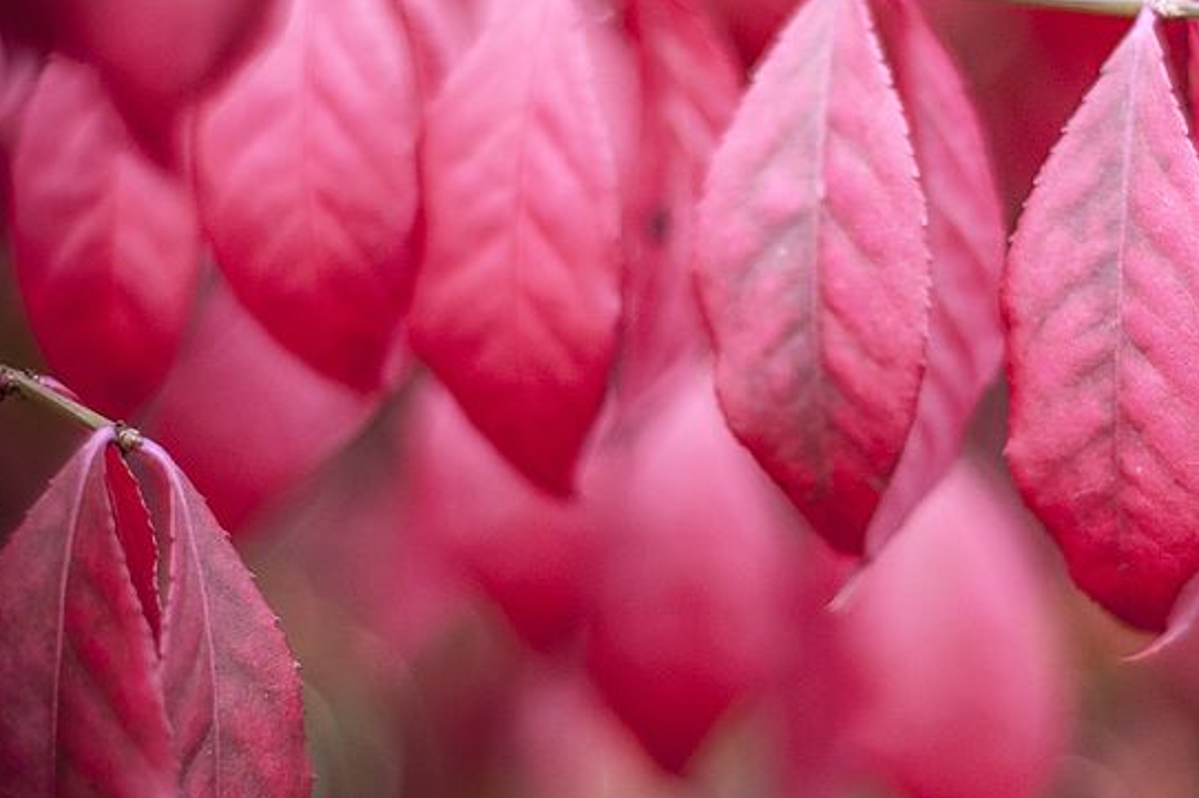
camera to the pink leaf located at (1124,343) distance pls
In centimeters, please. 13
